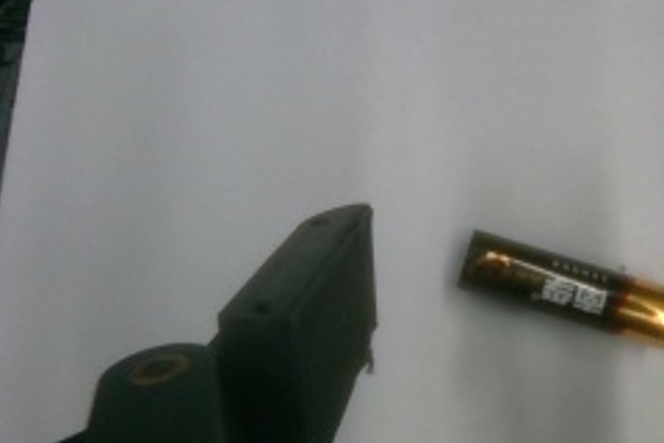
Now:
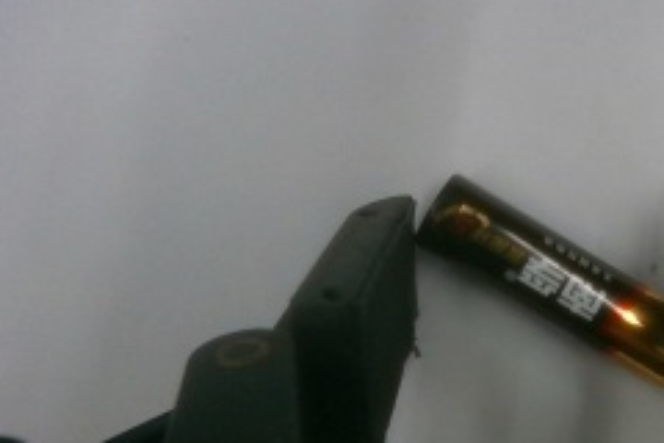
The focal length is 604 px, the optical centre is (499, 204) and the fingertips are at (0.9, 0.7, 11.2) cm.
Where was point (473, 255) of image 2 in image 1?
[506, 288]
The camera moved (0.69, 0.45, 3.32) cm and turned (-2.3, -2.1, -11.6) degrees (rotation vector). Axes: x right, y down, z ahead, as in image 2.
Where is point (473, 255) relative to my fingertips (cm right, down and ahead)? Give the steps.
Match in image 1: (506, 288)
Lens distortion: small
Without the rotation = (506, 288) rotated by (2.3, 2.1, 11.6) degrees = (513, 266)
Shift in x = 513 − 473 = 40 px
Pixels from centre = 513 − 499 = 14 px
Depth = (focal length × move right − pixels from centre × move ahead) ÷ shift = (604 × 0.69 − 14 × 3.32) ÷ 40 = (416.76 − 46.48) ÷ 40 = 370.28 ÷ 40 = 9.3 cm
Right of the camera = (x − centre x) × depth ÷ focal length = (473 − 499) × 9.3 ÷ 604 = -0.4 cm
Down from the camera = (y − centre y) × depth ÷ focal length = (255 − 204) × 9.3 ÷ 604 = 0.8 cm
Offset = (right, down, depth) − fingertips = (-0.4, 0.8, 9.3) − (0.9, 0.7, 11.2) = (-1.3, 0.1, -1.9) cm
Between the fingers? yes
